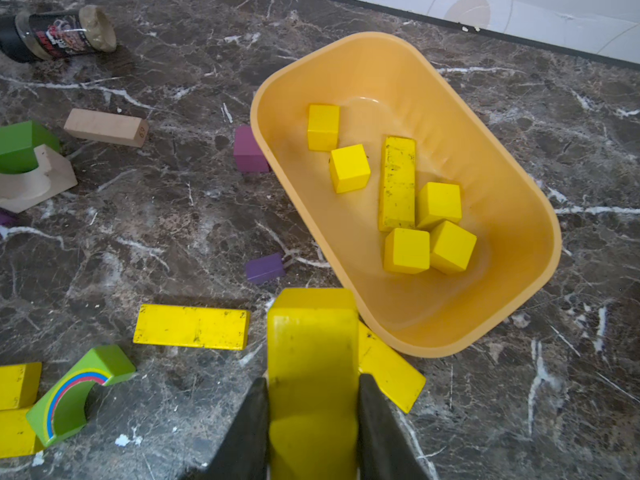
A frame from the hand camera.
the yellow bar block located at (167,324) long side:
9 cm.
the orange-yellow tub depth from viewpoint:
24 cm.
